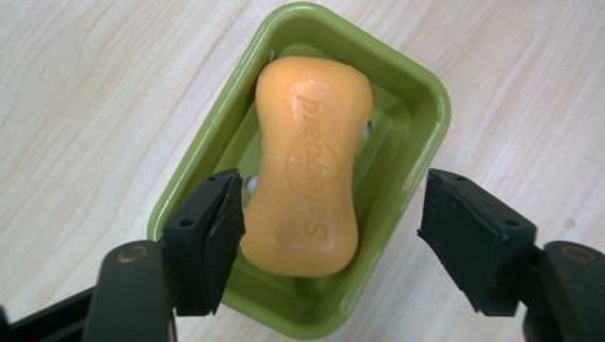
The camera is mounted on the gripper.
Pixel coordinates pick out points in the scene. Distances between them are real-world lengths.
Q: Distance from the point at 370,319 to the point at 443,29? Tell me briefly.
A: roughly 16.6cm
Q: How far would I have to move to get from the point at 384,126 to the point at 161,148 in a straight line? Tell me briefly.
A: Best guess: 11.4cm.
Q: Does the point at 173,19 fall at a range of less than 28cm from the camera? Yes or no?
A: Yes.
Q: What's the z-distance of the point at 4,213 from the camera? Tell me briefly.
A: The depth is 14.7cm.
